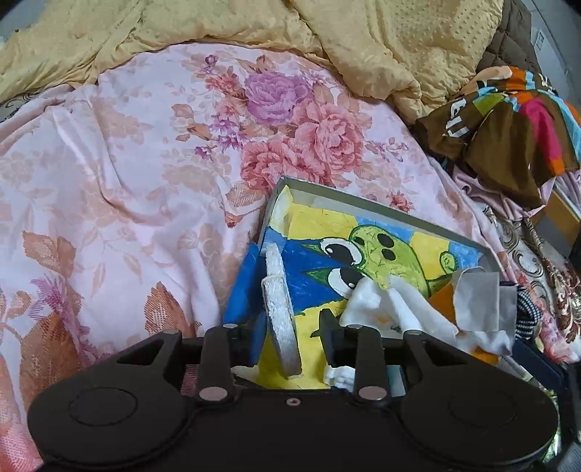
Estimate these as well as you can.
### Which is the more faraway one, point 493,101 or point 115,100?
Point 493,101.

### Which of the two, point 133,245 or point 211,56, is further from the camera?
Point 211,56.

### Could you estimate how far point 116,377 is from the camera?
~5.7 cm.

### Depth of point 299,109 from the viewer?
~40.8 cm.

### Compute the depth of point 452,244 in camera coordinates.
~36.4 cm.

